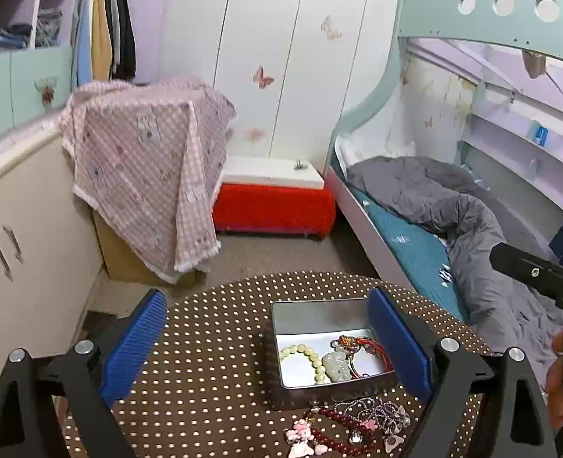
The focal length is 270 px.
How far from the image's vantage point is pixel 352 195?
1375 millimetres

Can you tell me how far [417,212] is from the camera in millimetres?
1142

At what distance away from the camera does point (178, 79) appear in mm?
1168

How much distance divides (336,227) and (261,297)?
59.04 inches

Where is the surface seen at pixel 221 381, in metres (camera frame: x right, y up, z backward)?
(-0.058, -0.155, -0.237)

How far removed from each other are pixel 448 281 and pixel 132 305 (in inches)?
50.53

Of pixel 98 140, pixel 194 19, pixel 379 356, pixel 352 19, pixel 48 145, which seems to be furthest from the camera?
pixel 352 19

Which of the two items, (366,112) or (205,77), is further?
(366,112)

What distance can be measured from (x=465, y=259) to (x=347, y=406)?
0.847m

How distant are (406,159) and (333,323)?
1467 millimetres

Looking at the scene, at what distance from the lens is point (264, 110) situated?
147.4 cm

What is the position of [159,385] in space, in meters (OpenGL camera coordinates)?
(-0.118, -0.157, -0.215)

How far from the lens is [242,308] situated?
0.320 m

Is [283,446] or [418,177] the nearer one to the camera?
[283,446]

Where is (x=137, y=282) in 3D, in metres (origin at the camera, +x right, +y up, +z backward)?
(-0.658, -0.253, -1.110)

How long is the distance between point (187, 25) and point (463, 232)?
66.71 inches

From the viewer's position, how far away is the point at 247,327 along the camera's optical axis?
0.300 m

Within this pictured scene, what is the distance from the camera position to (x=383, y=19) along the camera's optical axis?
1.199m

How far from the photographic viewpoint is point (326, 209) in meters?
1.524

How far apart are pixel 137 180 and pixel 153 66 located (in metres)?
0.763

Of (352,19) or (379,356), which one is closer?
(379,356)

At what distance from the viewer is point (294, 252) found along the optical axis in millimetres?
1555

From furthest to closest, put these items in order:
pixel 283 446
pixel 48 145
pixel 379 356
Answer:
pixel 48 145 > pixel 379 356 > pixel 283 446
